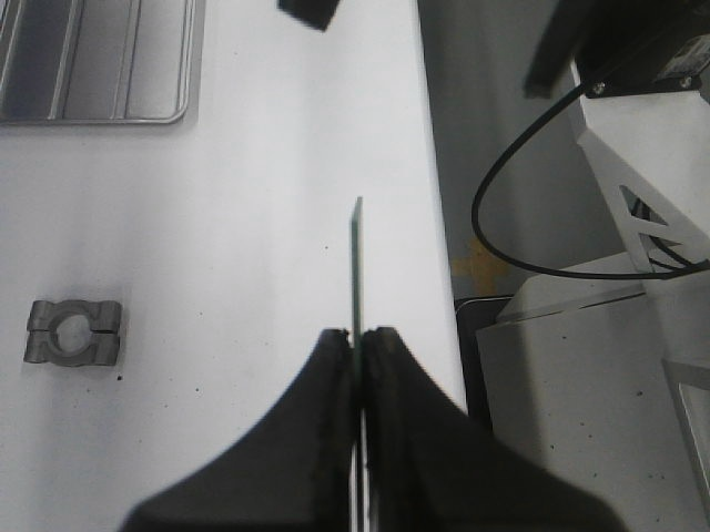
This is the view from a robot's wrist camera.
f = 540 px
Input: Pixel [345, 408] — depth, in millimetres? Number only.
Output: 95
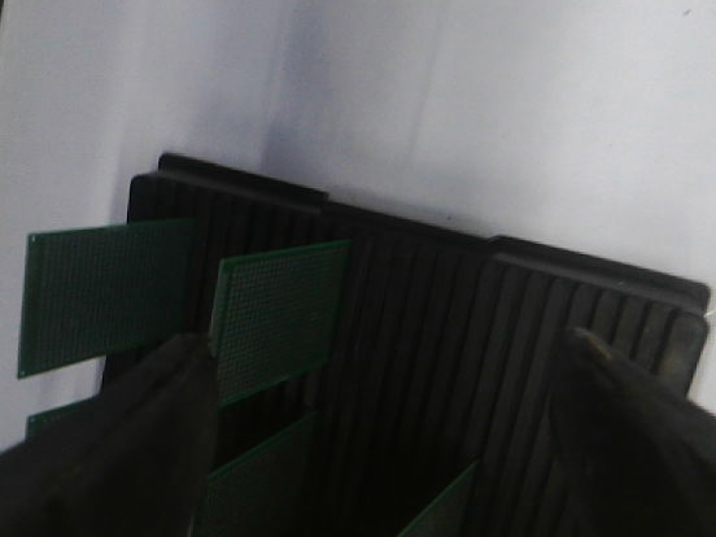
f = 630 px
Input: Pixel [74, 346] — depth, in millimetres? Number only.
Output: 265
